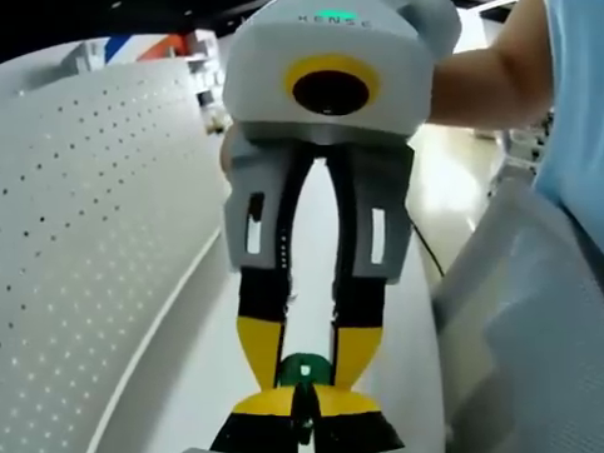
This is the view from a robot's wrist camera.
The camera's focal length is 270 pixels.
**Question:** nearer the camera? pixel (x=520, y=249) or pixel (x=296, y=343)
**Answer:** Pixel (x=520, y=249) is in front.

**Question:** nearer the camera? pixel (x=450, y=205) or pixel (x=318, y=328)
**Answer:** Pixel (x=318, y=328) is in front.

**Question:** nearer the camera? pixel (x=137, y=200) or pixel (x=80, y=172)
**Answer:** Pixel (x=80, y=172) is in front.

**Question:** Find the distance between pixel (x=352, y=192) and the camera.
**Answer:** It's about 0.120 meters away.

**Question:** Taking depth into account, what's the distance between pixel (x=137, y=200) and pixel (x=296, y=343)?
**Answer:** Looks like 0.290 meters.

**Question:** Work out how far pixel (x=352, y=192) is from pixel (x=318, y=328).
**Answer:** Close to 0.225 meters.

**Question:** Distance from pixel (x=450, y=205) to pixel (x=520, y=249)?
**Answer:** It comes to 1.834 meters.

